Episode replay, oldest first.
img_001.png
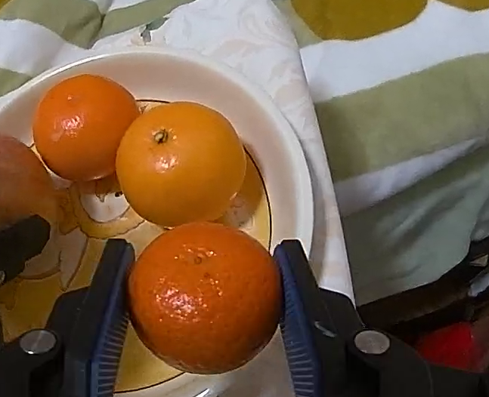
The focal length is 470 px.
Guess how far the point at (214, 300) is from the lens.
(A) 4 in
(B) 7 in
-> A
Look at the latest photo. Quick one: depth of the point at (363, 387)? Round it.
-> 3 in
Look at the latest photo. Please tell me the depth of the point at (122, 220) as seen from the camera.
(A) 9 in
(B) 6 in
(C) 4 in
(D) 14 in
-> A
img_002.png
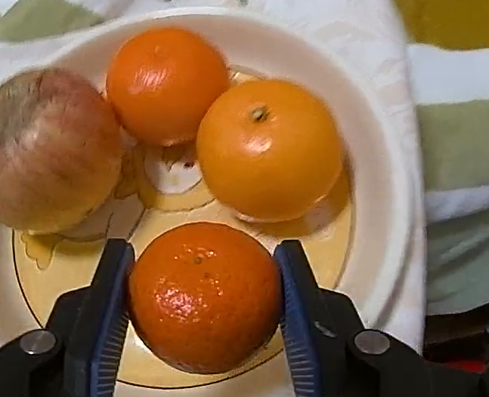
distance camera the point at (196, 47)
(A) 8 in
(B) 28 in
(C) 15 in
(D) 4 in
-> A
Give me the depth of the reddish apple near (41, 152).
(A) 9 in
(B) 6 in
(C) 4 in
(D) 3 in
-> B
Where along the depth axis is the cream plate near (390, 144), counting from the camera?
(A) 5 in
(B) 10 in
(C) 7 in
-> C
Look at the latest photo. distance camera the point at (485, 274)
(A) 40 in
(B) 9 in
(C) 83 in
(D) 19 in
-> D
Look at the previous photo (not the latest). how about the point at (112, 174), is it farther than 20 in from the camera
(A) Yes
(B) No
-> B
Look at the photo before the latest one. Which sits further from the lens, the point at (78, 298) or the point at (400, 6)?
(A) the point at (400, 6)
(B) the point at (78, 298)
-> A
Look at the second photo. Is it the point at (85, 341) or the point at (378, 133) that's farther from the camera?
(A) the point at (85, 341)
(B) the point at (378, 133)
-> B
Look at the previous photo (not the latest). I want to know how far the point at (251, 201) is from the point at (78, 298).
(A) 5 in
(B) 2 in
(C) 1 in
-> A
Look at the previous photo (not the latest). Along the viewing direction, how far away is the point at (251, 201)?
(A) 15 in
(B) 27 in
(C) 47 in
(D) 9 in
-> D
